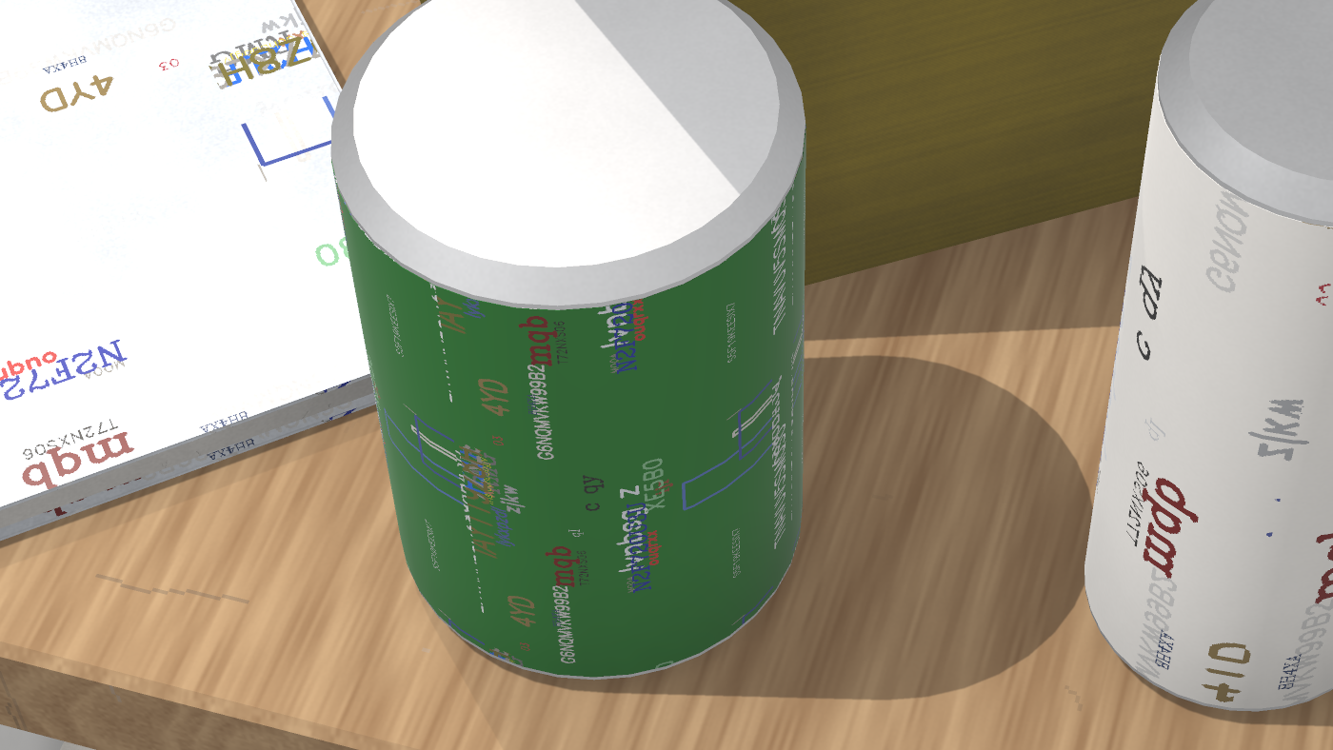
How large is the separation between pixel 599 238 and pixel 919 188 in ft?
0.460

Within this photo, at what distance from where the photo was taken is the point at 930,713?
1.603 ft

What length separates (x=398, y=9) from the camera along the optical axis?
0.604 m

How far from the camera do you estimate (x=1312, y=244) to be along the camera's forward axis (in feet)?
1.275

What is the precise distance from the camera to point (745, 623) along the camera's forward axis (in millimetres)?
496

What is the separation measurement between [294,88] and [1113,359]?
17.7 cm

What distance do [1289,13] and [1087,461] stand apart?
0.448 feet

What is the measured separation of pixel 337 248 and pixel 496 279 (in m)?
0.143

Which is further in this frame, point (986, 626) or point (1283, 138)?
point (986, 626)

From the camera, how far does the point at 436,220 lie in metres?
0.417

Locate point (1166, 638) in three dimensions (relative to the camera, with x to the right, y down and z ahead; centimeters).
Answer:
(8.5, 4.5, 47.4)

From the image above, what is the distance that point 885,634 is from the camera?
0.499 m

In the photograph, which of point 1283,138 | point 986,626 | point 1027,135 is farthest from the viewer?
point 1027,135

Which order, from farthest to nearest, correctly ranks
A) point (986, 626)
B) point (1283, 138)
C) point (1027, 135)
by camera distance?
point (1027, 135), point (986, 626), point (1283, 138)

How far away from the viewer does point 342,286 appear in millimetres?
542

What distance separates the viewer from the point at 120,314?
1.771ft

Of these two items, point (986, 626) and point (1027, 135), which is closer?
point (986, 626)

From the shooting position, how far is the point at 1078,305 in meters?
0.546

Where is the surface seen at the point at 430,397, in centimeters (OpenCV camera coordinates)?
(-3.7, 0.4, 44.1)

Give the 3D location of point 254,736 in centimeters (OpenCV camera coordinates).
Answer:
(-7.4, 6.5, 49.8)

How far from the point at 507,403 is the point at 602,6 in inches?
2.61

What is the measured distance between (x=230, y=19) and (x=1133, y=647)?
23.8cm
